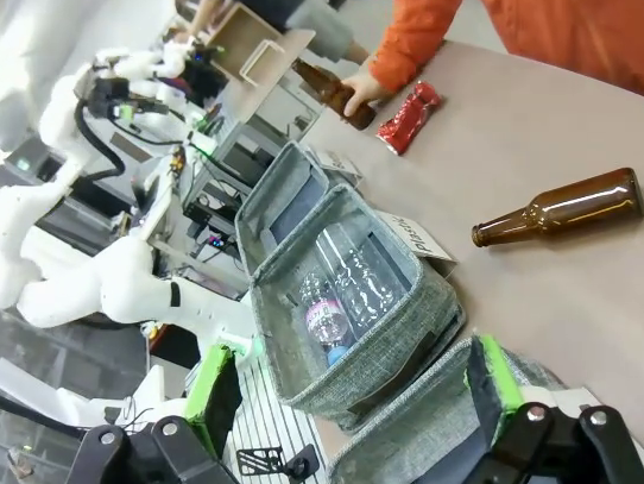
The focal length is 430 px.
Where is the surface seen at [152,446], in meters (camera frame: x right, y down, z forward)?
(-0.043, 0.052, 0.096)

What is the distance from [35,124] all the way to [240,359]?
17.724 ft

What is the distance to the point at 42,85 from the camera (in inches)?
169.10

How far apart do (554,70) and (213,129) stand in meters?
2.325

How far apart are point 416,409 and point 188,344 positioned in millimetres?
2119

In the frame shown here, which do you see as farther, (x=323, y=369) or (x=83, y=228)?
(x=83, y=228)

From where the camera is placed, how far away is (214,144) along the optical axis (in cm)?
235.2

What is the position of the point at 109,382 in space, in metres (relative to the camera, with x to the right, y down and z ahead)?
(-2.185, 1.435, 3.915)

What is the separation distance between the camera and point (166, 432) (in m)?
0.096

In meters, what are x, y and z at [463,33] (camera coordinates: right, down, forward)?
(0.901, -1.337, 2.448)

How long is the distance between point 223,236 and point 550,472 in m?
2.753

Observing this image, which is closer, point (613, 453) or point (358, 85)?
point (613, 453)

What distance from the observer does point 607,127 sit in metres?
0.412

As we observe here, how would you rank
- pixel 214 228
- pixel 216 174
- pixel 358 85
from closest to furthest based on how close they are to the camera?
pixel 358 85 < pixel 216 174 < pixel 214 228

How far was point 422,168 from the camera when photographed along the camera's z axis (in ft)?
2.122

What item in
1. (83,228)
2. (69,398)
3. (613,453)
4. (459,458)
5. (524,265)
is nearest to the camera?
(613,453)

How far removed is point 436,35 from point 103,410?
1309 millimetres

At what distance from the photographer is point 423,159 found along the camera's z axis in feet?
2.155

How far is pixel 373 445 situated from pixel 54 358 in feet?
14.341

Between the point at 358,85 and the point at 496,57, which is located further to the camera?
the point at 358,85

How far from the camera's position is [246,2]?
2190 mm

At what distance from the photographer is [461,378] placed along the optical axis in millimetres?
380

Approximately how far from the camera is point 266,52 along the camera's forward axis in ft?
7.808
